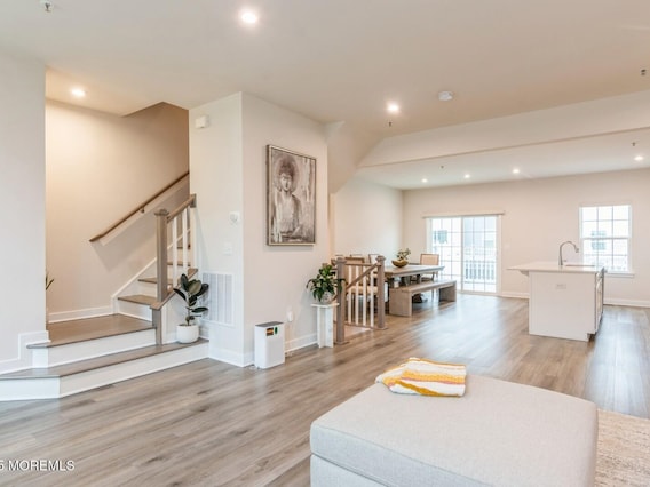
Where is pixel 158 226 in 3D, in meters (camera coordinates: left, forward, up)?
(1.73, 4.06, 0.17)

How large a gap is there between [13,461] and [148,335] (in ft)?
5.82

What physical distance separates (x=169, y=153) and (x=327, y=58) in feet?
10.5

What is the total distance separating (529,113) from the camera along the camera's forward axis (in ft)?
14.9

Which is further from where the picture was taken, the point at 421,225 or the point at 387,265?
the point at 421,225

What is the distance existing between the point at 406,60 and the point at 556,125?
7.39 feet

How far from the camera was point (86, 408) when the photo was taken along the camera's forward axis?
2.87 metres

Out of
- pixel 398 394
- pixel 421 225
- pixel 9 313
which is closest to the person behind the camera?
pixel 398 394

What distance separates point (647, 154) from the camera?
630cm

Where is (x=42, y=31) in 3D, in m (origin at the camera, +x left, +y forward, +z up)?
(2.00, 2.76, 1.50)

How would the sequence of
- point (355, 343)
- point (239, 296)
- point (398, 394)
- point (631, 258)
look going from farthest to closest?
point (631, 258) > point (355, 343) > point (239, 296) > point (398, 394)

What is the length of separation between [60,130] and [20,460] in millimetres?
3587

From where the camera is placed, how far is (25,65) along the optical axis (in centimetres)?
319

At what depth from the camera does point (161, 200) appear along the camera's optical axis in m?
5.36

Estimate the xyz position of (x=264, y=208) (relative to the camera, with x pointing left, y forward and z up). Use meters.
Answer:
(0.64, 4.15, 0.37)

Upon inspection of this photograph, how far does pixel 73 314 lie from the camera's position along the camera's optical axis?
453 cm

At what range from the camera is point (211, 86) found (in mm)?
3742

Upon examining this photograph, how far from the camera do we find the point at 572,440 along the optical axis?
1.47 meters

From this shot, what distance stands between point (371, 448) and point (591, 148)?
6.22 metres

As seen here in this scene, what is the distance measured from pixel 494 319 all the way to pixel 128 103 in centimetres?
604

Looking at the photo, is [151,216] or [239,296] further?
[151,216]

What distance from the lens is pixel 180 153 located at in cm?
564

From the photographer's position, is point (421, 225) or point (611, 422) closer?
point (611, 422)
